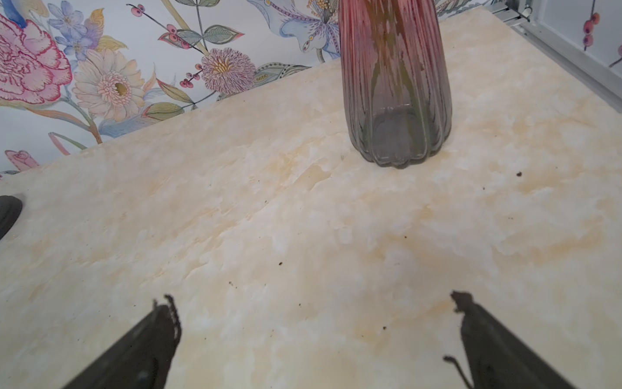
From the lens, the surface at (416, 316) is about 22.0 centimetres away.
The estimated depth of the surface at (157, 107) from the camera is 51.3 centimetres.
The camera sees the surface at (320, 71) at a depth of 43.8 centimetres.
